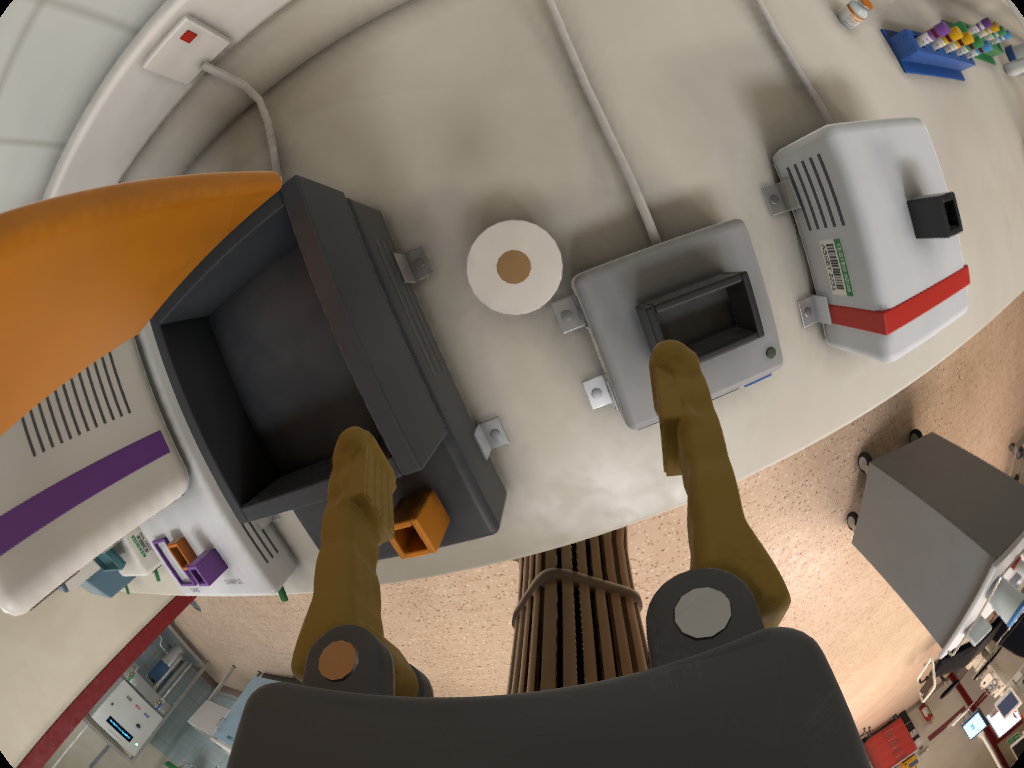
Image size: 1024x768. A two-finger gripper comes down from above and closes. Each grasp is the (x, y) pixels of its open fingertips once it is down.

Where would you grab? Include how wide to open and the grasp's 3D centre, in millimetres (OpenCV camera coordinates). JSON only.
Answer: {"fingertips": [[489, 317], [545, 220]], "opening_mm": 90, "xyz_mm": [4, -91, 292]}

